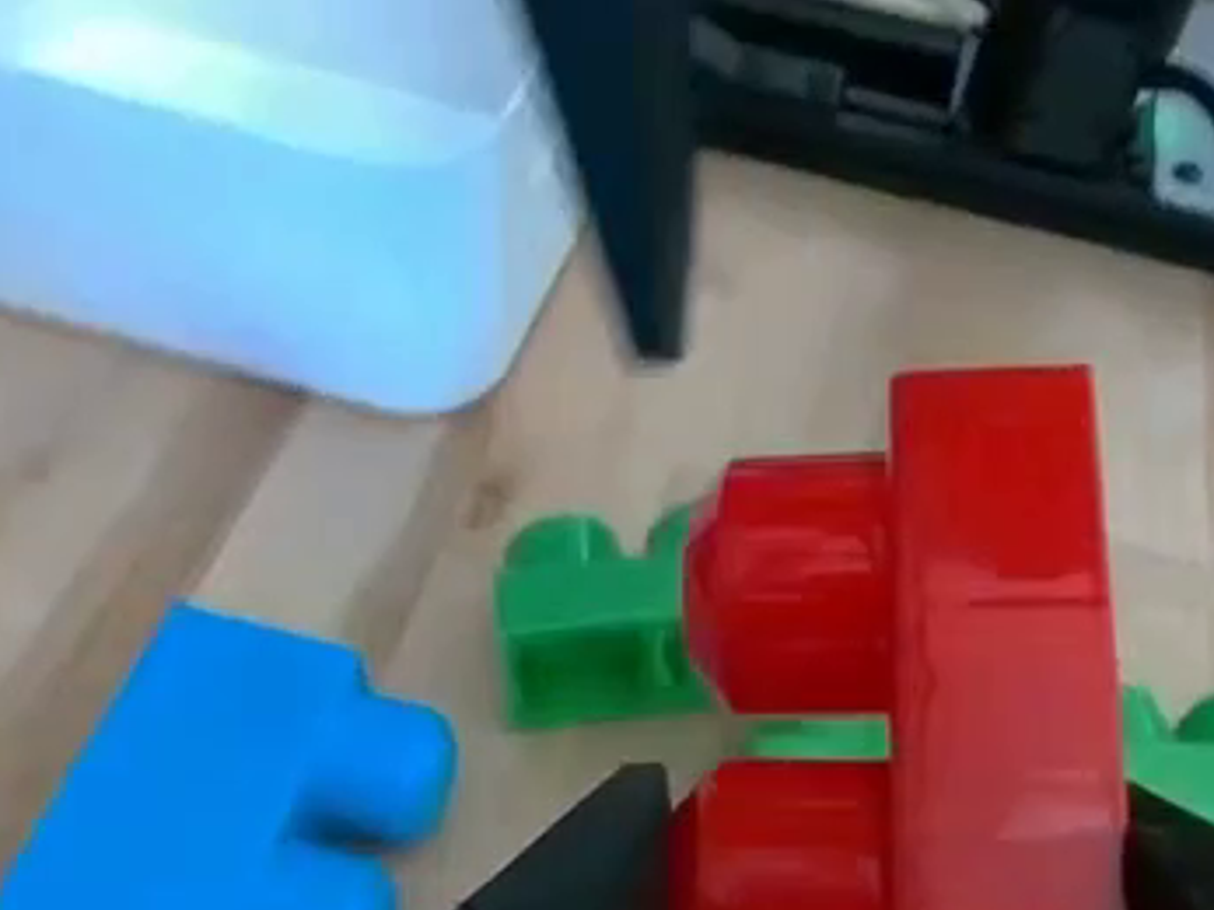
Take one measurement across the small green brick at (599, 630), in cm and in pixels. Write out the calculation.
Real size ≈ 4.2 cm
Edges: (588, 520), (609, 718)
Size in pixels = √((609 − 588)² + (718 − 520)²) = 199 px
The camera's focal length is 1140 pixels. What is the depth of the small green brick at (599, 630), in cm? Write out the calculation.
Depth = focal length × real size / size in pixels = 1140 × 4.2 / 199 = 24.1 cm
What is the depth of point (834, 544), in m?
0.10
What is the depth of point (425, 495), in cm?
27.2
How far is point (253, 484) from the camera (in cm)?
26.7
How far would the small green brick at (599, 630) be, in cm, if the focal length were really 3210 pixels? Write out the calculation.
Depth = focal length × real size / size in pixels = 3210 × 4.2 / 199 = 67.7 cm
